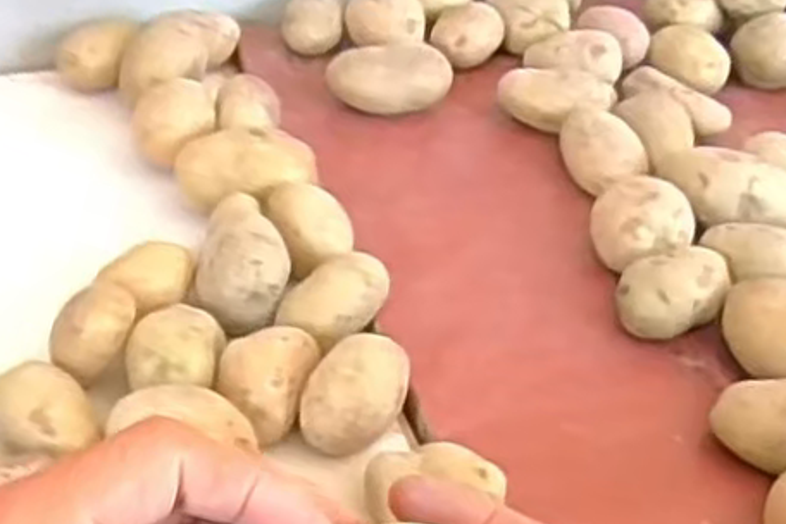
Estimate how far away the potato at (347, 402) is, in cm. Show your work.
Edges: (353, 335), (353, 455)
Real span ~ 6.2 cm
Span in pixels = 455 - 335 = 120 px
Focal length ~ 1140 px
Distance from the camera = focal length * real span / span in pixels = 1140 * 6.2 / 120 = 58.9 cm
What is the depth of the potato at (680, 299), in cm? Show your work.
Edges: (616, 285), (730, 285)
Real span ~ 6.6 cm
Span in pixels = 730 - 616 = 114 px
Distance from the camera = focal length * real span / span in pixels = 1140 * 6.6 / 114 = 66.0 cm
